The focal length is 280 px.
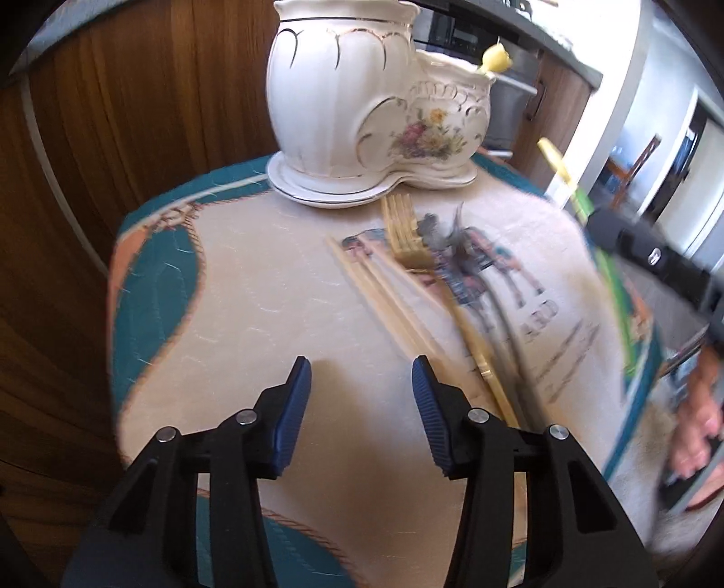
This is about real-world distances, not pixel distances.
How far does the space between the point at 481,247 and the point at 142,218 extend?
0.27 meters

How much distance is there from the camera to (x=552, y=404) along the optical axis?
12.5cm

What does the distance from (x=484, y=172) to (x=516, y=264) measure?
14.1cm

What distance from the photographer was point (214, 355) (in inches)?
4.93

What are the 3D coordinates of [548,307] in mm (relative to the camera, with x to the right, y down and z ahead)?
(137, 8, 167)

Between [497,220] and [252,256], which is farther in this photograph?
[497,220]

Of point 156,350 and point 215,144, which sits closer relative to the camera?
point 156,350

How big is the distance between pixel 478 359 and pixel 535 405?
1.79 inches

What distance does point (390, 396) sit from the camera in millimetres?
125

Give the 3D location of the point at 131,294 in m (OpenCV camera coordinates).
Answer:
(-0.144, -0.002, 0.134)

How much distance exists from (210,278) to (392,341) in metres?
0.11

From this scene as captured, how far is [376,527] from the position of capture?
0.289 feet

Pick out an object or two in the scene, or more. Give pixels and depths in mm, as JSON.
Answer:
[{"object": "grey fork", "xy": [456, 239], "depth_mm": 194}, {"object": "gold fork", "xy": [403, 239], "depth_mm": 183}]

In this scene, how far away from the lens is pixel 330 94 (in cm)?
11.3

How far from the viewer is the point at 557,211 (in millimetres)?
249

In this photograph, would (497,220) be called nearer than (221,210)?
No

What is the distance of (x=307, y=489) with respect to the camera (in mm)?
96

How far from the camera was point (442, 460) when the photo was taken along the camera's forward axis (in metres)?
0.07
